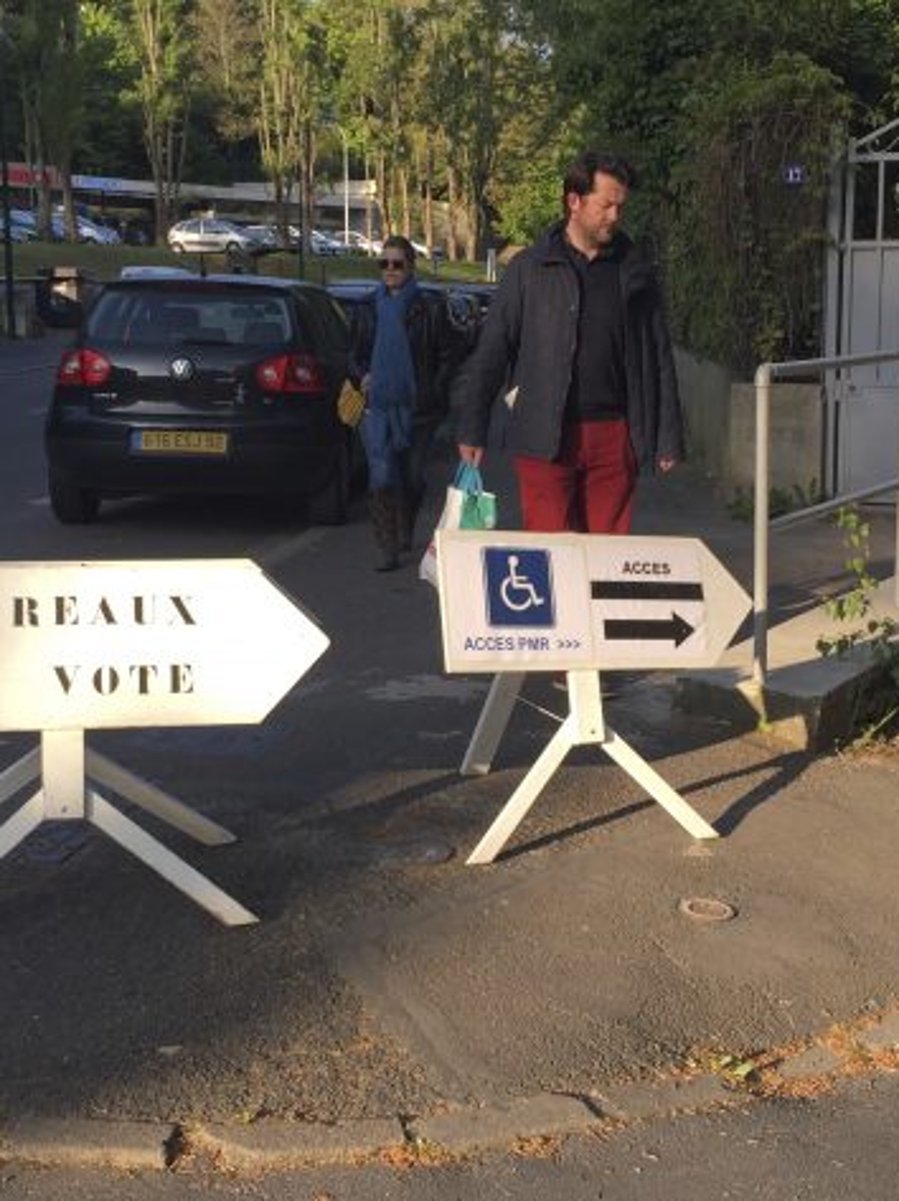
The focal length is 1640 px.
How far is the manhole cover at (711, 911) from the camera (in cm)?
469.1
